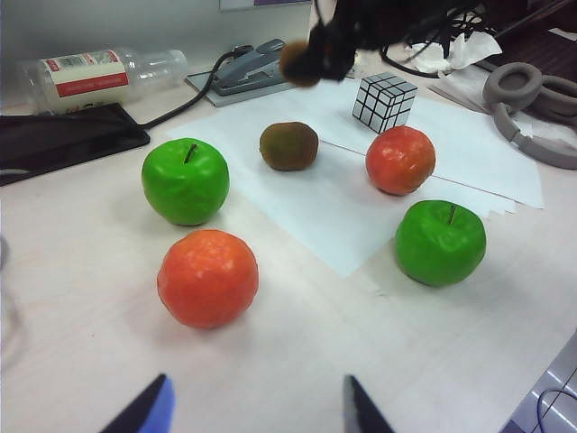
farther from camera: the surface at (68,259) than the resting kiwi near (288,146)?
nope
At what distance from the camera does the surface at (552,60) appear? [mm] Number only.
808
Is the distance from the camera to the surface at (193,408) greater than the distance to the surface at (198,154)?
nope
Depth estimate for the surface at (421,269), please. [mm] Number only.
370
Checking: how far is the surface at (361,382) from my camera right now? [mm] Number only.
321
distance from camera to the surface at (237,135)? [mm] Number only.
533
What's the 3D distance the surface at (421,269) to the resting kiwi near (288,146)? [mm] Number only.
200
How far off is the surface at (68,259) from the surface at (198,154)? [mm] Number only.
146
